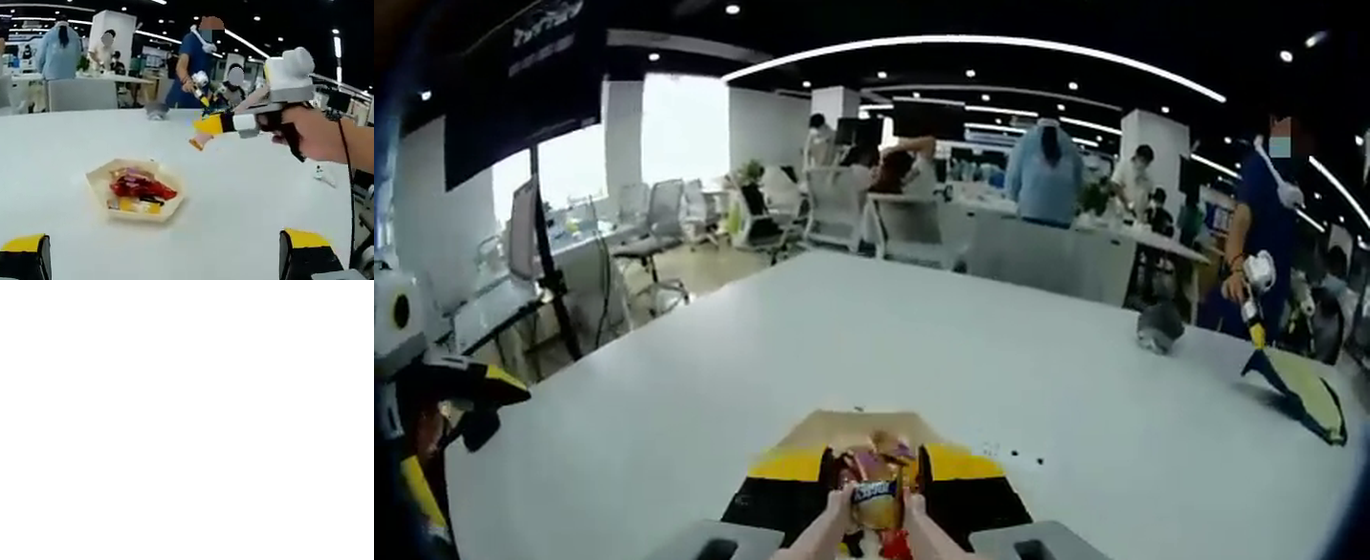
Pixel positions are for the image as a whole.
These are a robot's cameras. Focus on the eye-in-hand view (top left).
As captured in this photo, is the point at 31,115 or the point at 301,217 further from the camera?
the point at 31,115

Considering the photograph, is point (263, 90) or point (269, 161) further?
point (269, 161)

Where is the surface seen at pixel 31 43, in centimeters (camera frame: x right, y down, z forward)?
(-468.6, -307.1, 438.8)

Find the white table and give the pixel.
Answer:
[22, 182]

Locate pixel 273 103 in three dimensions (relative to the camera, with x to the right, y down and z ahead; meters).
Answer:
(0.117, -0.048, 0.253)

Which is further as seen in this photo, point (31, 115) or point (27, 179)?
point (31, 115)

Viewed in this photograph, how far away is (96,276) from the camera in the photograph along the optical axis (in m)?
0.210

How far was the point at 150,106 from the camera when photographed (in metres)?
1.023

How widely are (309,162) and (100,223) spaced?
0.974m

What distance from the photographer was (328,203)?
1.753ft

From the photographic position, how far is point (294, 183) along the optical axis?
636 mm

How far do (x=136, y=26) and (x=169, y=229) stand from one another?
6.515m

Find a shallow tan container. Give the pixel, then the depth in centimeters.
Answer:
[100,182], 40.4 centimeters

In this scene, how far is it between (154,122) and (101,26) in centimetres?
532.4

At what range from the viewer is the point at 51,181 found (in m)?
0.372

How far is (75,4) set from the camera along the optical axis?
402.6 centimetres

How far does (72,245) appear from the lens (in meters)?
0.246

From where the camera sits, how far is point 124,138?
698 mm

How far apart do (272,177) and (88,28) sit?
22.761 feet
